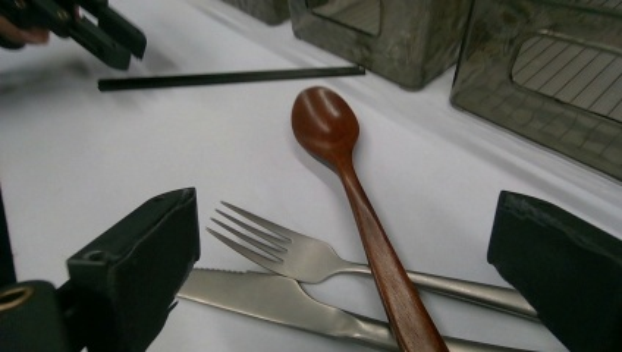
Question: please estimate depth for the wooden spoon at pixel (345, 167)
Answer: Around 17.4 cm.

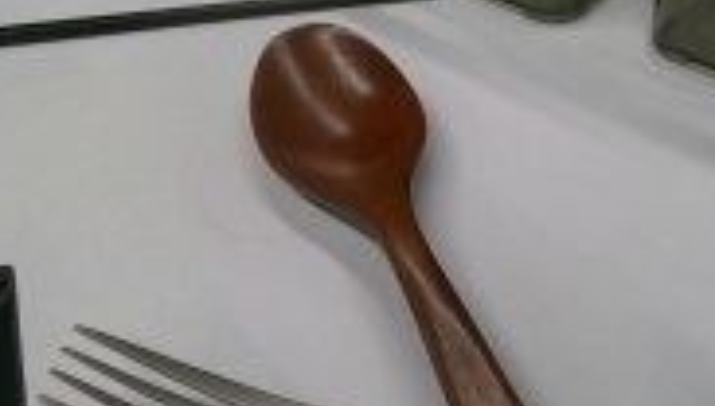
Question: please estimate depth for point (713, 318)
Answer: Around 16.7 cm.

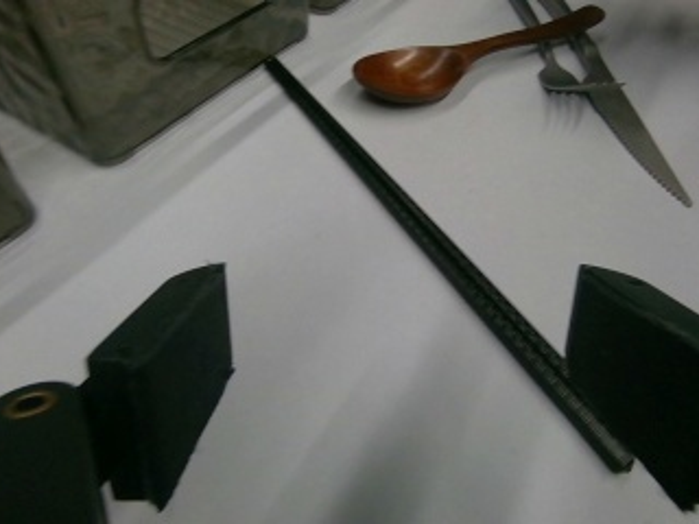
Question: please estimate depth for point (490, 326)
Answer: Around 16.8 cm.

